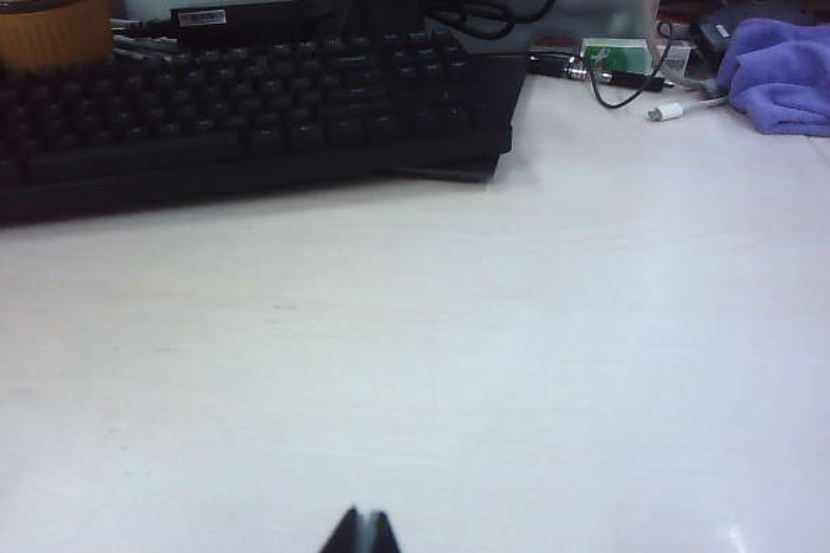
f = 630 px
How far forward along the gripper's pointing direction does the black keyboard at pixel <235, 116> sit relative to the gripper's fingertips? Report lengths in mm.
320 millimeters.
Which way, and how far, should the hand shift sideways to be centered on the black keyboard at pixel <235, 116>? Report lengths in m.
0.112 meters to the left.
